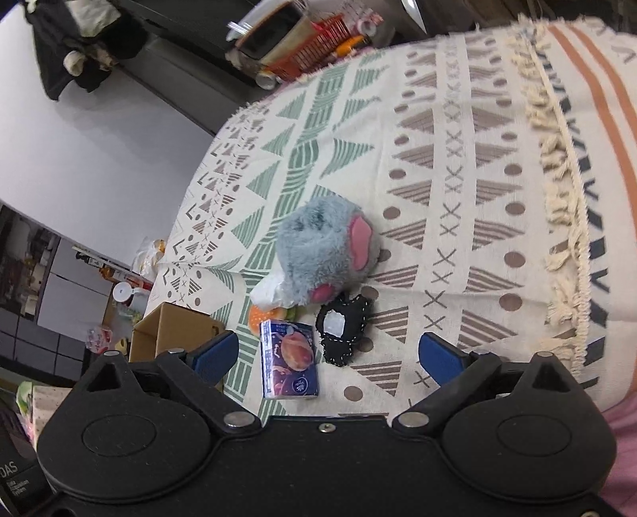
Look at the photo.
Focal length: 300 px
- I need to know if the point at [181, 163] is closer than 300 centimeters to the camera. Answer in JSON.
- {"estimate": true}
